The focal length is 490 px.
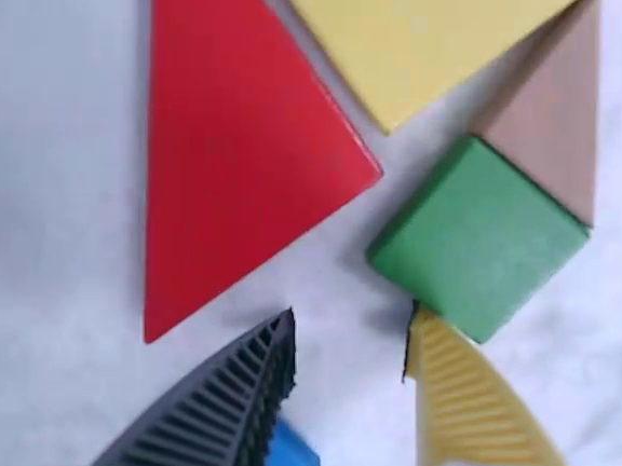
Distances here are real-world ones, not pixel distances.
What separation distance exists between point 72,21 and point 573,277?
0.417 feet

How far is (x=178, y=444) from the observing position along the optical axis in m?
0.08

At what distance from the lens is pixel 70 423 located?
5.31 inches

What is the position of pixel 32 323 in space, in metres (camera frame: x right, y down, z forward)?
(-0.070, 0.023, 0.126)

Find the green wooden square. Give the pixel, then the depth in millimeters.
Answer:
(479, 234), 104 millimeters

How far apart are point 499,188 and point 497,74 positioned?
2.5 cm

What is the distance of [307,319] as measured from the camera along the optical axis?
12.3 centimetres

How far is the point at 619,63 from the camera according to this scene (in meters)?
0.10

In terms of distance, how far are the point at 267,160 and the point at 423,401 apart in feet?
0.19

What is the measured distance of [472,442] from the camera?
0.272 ft

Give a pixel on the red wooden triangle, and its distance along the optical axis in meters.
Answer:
(231, 166), 0.103 meters

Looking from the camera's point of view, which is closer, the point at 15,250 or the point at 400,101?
the point at 400,101

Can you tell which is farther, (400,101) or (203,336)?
(203,336)

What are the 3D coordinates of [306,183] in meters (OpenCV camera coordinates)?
(-0.001, -0.010, 0.103)

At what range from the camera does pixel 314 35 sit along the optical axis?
0.332 ft

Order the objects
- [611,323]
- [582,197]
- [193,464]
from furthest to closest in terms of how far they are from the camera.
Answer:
[611,323] → [582,197] → [193,464]

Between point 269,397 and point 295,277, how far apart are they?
31 millimetres

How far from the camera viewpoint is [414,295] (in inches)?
4.29

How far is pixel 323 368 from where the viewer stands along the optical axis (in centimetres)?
12.7
